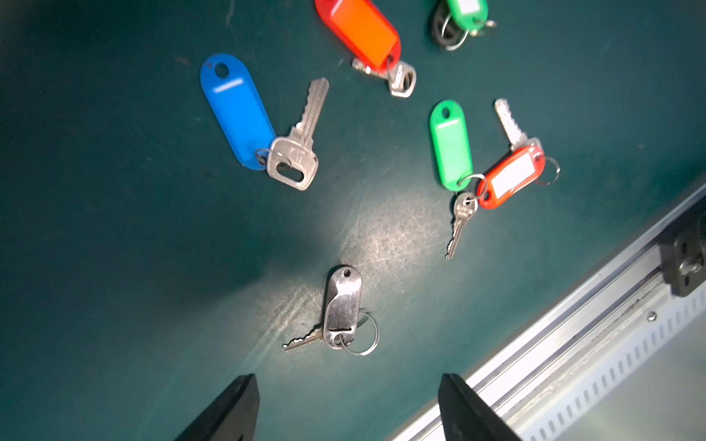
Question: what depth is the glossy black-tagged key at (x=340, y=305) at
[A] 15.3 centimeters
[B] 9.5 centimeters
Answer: [A]

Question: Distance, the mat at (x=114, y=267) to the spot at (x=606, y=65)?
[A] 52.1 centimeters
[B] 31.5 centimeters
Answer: [B]

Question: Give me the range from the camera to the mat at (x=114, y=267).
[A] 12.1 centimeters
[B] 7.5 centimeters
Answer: [A]

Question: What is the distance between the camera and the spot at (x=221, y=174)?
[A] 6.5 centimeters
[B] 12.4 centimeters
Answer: [B]

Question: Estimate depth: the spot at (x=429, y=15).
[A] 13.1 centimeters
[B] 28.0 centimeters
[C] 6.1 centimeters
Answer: [A]

